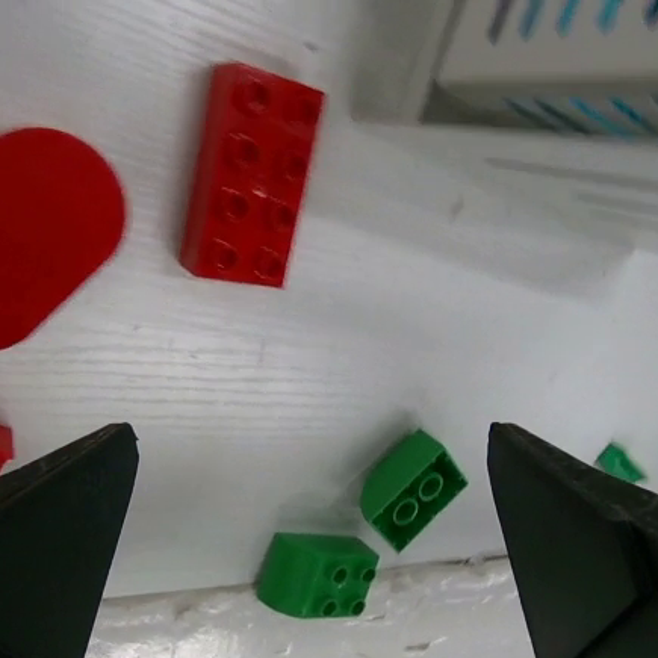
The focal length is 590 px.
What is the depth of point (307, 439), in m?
0.252
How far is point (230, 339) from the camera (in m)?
0.218
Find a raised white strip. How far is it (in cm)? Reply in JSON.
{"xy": [298, 652], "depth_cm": 29.6}
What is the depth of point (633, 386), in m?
0.357
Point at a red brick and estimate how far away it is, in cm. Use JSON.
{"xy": [251, 171], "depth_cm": 17.9}
